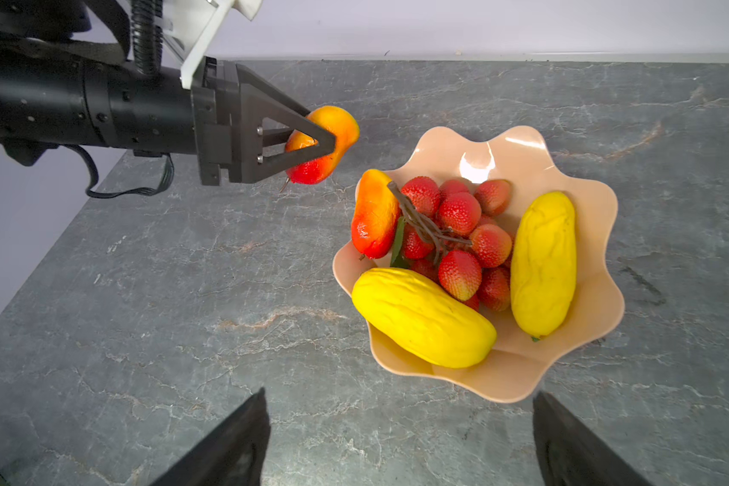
Whether the mango-like fruit at (x=374, y=225) is to the gripper's right. Return JSON.
Answer:
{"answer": false}
Which way, up or down in its own camera frame, should the end effector shift to point directly at the bowl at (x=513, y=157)? Return JSON.
Answer:
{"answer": "up"}
Say how far the tool tip is from the glossy yellow ribbed oblong fruit at (x=399, y=300). Measure in millimeters. Return JSON.
Answer:
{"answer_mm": 136}
L/R offset to the bowl from the tips? Measure in millimeters. Return JSON. Count right as positive.
Answer:
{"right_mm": 124}
What's the z-distance of the bowl from the camera? Measure in millimeters. Return JSON.
Answer:
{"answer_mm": 302}
I want to know how far the mango-like fruit at (x=374, y=225) is from the camera. Measure in millimeters. Return JSON.
Answer:
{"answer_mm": 273}
